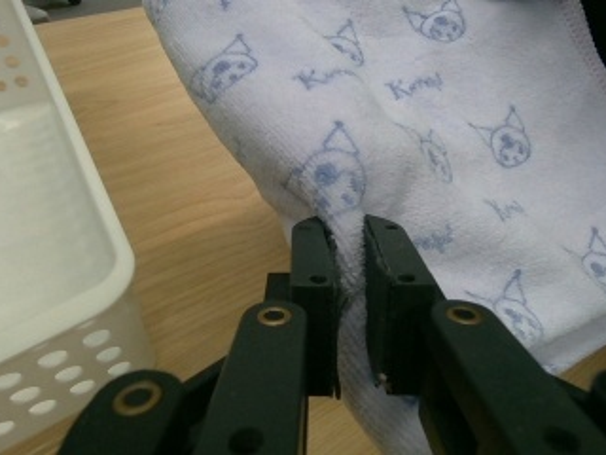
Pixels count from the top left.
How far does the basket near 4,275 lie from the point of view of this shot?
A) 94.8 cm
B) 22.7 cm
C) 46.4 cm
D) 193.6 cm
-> B)
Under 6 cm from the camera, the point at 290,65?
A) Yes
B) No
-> B)
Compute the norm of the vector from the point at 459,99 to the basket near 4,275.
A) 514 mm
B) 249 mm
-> B)
